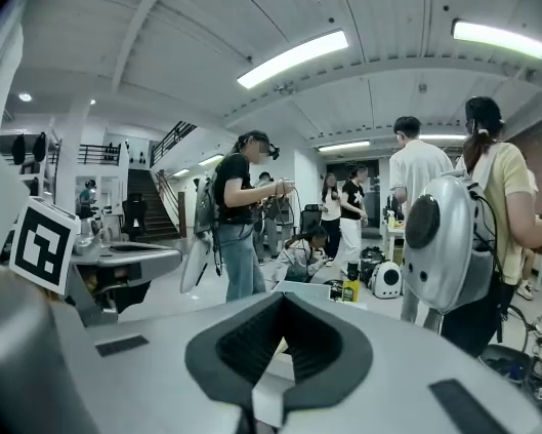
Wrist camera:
Q1. What's the depth to the surface at (242,100)?
A1. 2.16 m

Q2. What depth does the camera see the surface at (392,234) at?
A2. 1.53 m

Q3. From the camera's point of view, is the surface at (304,181) or the surface at (250,99) farther away?
A3. the surface at (304,181)

Q4. What is the distance between the surface at (304,181) and the surface at (250,99), measured point to point?
A4. 2.10 m

Q5. which is nearer, the surface at (335,114) or the surface at (358,128)
A5. the surface at (335,114)

Q6. What distance separates the surface at (303,218) from the camera?
A6. 3.32 m

Q7. Can you estimate how far the surface at (242,100) is from the surface at (358,128)?
A7. 2.50 m

Q8. Can you measure the surface at (392,234) to the surface at (303,218)?
A8. 1.95 m

